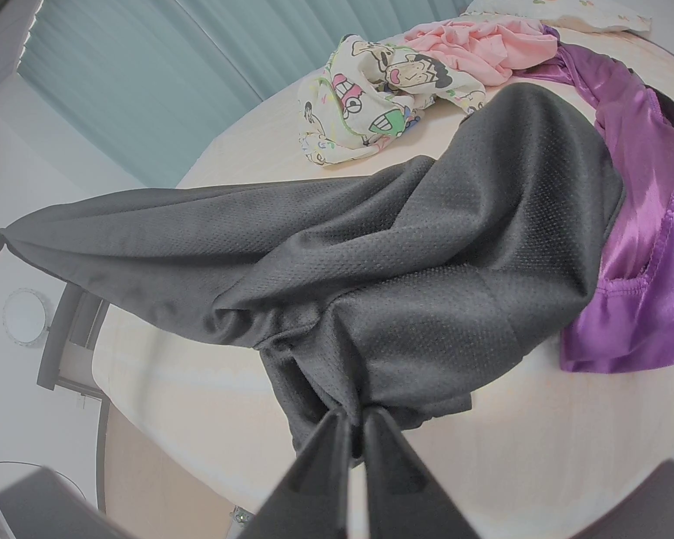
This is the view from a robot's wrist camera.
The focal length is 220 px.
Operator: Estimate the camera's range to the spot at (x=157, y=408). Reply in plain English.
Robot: The distance between the camera and the spot at (x=157, y=408) comes out to 194mm.
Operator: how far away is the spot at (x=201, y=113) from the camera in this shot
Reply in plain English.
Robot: The spot at (x=201, y=113) sits 1405mm from the camera.
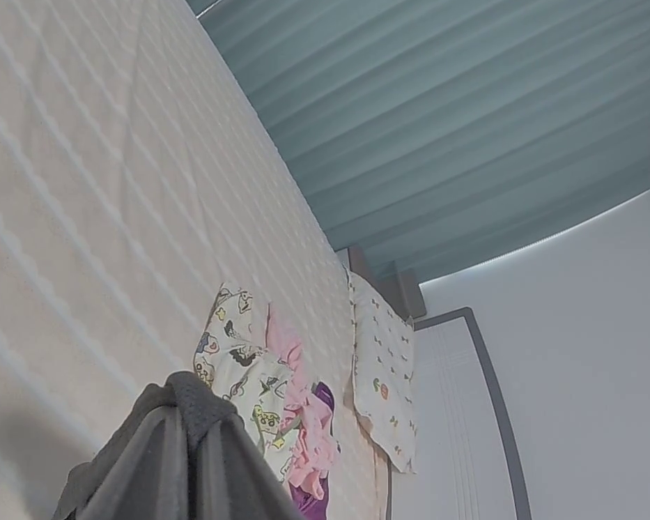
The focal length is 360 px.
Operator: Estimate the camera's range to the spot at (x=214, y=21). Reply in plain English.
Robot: The distance between the camera and the spot at (x=214, y=21) comes out to 1321mm.
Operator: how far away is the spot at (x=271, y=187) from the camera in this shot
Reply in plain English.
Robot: The spot at (x=271, y=187) sits 1082mm from the camera.
